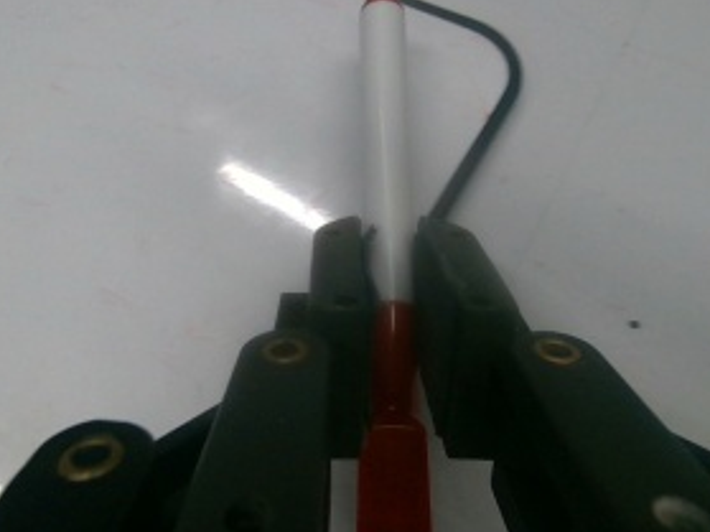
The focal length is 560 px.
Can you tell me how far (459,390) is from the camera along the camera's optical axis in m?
0.076

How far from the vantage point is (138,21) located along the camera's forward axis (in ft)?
0.507

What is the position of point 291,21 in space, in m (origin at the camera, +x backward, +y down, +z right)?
(-0.152, -0.069, -0.018)

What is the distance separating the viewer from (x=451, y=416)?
77 mm

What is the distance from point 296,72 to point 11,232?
3.16 inches

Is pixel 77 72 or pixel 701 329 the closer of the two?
pixel 701 329

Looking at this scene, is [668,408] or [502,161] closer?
[668,408]

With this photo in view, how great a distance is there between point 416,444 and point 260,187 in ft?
0.237

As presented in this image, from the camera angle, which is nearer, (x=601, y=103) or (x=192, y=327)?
(x=192, y=327)

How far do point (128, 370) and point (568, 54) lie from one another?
136 mm

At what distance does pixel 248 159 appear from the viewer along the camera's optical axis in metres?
0.134

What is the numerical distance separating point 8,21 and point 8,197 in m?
0.062

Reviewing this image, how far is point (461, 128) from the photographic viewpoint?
0.136 m

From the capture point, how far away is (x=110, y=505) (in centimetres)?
5.1

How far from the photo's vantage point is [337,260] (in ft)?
0.296

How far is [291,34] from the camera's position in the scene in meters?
0.150

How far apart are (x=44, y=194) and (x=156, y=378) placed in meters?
0.056

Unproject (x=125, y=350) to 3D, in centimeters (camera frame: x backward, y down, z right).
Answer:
(-11.6, 1.8, -4.8)

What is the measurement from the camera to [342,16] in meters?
0.153

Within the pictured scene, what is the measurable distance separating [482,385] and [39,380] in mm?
91

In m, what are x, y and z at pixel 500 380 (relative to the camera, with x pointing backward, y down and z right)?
(-0.073, 0.015, 0.019)
